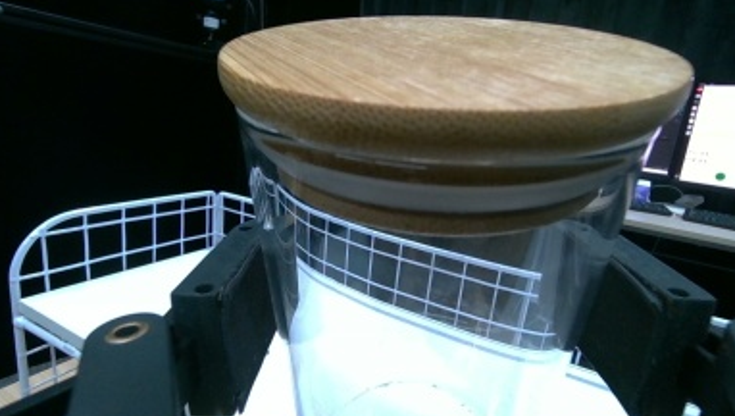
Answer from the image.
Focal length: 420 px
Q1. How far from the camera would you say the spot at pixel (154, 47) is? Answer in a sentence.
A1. The z-distance from the camera to the spot at pixel (154, 47) is 45.4 inches.

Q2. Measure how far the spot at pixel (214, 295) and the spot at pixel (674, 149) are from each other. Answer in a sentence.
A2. The distance separating the spot at pixel (214, 295) and the spot at pixel (674, 149) is roughly 73.4 inches.

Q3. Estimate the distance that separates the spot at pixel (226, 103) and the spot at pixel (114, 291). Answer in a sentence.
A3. As the crow flies, the spot at pixel (226, 103) to the spot at pixel (114, 291) is 47.5 inches.

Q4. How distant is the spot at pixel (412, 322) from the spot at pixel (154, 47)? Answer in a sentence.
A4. Between the spot at pixel (154, 47) and the spot at pixel (412, 322), the distance is 52.0 inches.

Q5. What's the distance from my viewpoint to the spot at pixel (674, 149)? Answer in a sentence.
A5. In camera coordinates, the spot at pixel (674, 149) has a depth of 59.2 inches.

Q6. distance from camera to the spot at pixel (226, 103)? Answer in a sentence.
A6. The estimated depth of the spot at pixel (226, 103) from the camera is 54.6 inches.

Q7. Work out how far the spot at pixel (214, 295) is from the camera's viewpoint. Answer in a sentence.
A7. Along the camera's viewing axis, the spot at pixel (214, 295) is 2.5 inches out.

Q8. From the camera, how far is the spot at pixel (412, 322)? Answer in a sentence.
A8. Relative to the camera, the spot at pixel (412, 322) sits at a depth of 2.1 inches.

